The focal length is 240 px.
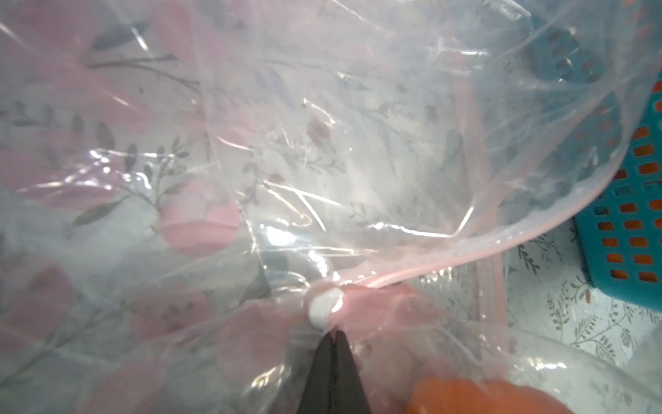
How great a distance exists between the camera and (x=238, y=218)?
0.305 feet

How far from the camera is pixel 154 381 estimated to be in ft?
0.249

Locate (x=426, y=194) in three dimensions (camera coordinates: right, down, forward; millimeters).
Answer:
(53, -7, 133)

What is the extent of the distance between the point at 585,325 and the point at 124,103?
11.92 inches

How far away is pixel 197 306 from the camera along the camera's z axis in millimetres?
84

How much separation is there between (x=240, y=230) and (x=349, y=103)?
79 millimetres

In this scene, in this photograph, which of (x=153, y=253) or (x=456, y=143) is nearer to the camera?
(x=153, y=253)

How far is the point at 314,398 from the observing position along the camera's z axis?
0.207ft

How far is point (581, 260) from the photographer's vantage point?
0.189m

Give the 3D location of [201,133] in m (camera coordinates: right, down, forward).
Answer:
(-0.050, -0.027, 0.093)

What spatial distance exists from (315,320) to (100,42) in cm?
12.3

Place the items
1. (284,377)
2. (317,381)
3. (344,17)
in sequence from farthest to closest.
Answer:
(344,17)
(284,377)
(317,381)

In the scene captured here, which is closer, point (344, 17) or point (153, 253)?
point (153, 253)

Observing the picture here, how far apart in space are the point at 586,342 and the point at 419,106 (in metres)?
0.203

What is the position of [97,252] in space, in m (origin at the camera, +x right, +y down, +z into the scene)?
(-0.074, 0.013, 0.076)

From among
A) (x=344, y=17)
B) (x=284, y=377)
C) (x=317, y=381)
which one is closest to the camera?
(x=317, y=381)

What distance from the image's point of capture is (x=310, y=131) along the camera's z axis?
11.1 cm

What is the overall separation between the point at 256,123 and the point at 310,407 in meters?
0.095

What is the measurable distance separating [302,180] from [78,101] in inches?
3.11

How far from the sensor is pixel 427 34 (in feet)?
0.505

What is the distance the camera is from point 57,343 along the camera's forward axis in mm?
69

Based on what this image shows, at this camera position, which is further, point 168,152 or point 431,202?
point 431,202

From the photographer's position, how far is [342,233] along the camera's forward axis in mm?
109
